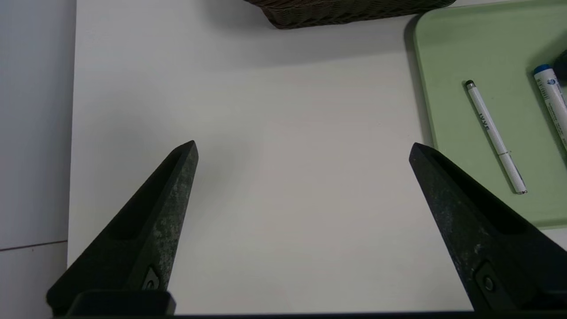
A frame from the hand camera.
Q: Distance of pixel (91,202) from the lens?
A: Estimated at 0.332 m.
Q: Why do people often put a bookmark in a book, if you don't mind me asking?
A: It helps them find the page where they stopped reading.
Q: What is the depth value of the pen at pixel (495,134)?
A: Its depth is about 0.318 m.
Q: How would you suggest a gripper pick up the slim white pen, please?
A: Close the fingers across the middle of its barrel and lift it gently.
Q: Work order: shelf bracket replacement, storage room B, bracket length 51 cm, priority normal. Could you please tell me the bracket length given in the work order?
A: The bracket length is 51 cm.
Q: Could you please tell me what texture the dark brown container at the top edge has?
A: A woven, wicker-like texture
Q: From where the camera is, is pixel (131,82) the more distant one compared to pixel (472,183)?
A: Yes
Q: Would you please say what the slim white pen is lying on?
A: A light green tray
